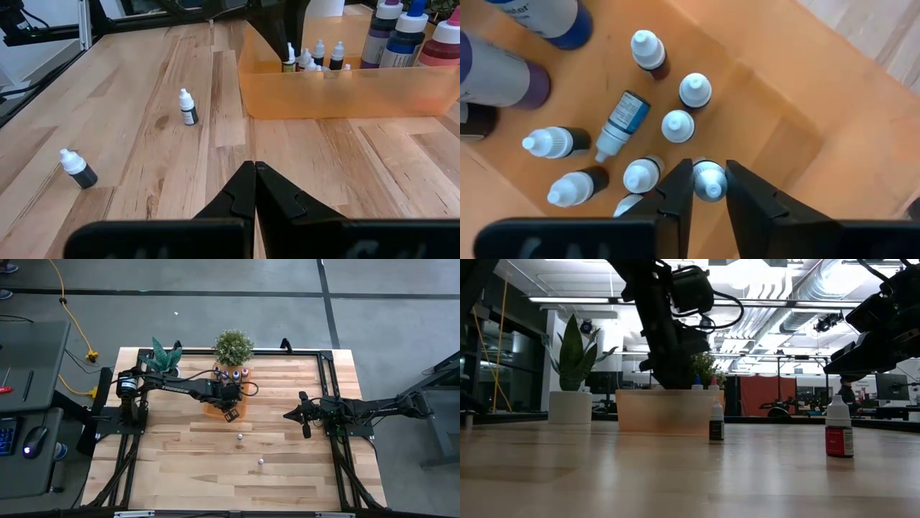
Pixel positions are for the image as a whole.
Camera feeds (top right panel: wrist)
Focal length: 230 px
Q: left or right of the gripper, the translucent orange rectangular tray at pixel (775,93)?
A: Right
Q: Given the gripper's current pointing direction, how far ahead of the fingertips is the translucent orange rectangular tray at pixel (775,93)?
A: 61mm
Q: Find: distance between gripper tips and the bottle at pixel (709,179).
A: 17mm
